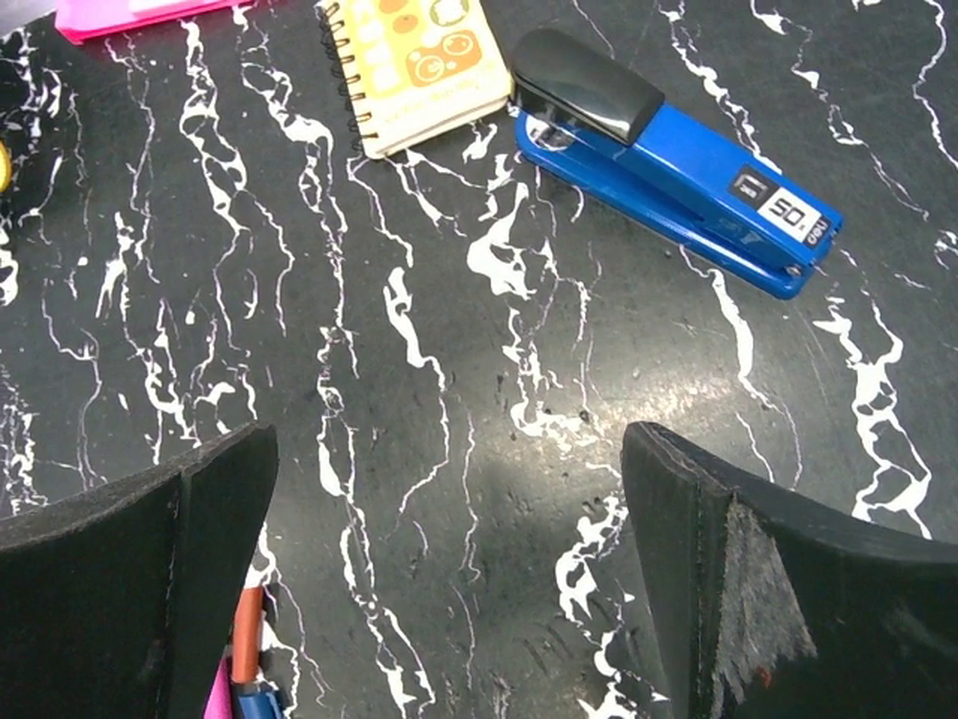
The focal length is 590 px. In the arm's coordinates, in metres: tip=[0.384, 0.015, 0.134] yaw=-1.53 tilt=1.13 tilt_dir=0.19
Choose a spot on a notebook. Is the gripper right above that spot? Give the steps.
Notebook: at (427, 77)
Spot straight below the gripper: (532, 460)
Error right in the picture ≈ -0.047 m
Error up in the picture ≈ 0.193 m
Picture right, in the arm's axes = (cos(yaw), sin(yaw)) = (cos(-1.53), sin(-1.53)) = (0.041, -0.999)
Picture up, in the arm's axes = (-sin(yaw), cos(yaw)) = (0.999, 0.041)
Move = error right × picture right + error up × picture up = -0.047 × (0.041, -0.999) + 0.193 × (0.999, 0.041) = (0.191, 0.055) m
New position = tip + move = (0.384, 0.015) + (0.191, 0.055) = (0.575, 0.070) m
Distance to move = √(0.191² + 0.055²) = 0.199 m
Lined up (within 0.02 m)? 0.199 ≥ 0.02, so no
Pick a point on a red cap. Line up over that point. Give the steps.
Red cap: at (247, 631)
Spot straight below the gripper: (532, 460)
Error right in the picture ≈ -0.133 m
Error up in the picture ≈ -0.077 m
Picture right, in the arm's axes = (cos(yaw), sin(yaw)) = (cos(-1.53), sin(-1.53)) = (0.041, -0.999)
Picture up, in the arm's axes = (-sin(yaw), cos(yaw)) = (0.999, 0.041)
Move = error right × picture right + error up × picture up = -0.133 × (0.041, -0.999) + (-0.077) × (0.999, 0.041) = (-0.082, 0.130) m
New position = tip + move = (0.384, 0.015) + (-0.082, 0.130) = (0.302, 0.145) m
Distance to move = √((-0.082)² + 0.130²) = 0.154 m
Lined up before the move (within 0.02 m)? 0.154 ≥ 0.02, so no
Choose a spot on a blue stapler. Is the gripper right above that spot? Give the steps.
Blue stapler: at (674, 171)
Spot straight below the gripper: (532, 460)
Error right in the picture ≈ 0.065 m
Error up in the picture ≈ 0.105 m
Picture right, in the arm's axes = (cos(yaw), sin(yaw)) = (cos(-1.53), sin(-1.53)) = (0.041, -0.999)
Picture up, in the arm's axes = (-sin(yaw), cos(yaw)) = (0.999, 0.041)
Move = error right × picture right + error up × picture up = 0.065 × (0.041, -0.999) + 0.105 × (0.999, 0.041) = (0.108, -0.061) m
New position = tip + move = (0.384, 0.015) + (0.108, -0.061) = (0.492, -0.046) m
Distance to move = √(0.108² + (-0.061)²) = 0.124 m
Lined up (within 0.02 m)? 0.124 ≥ 0.02, so no
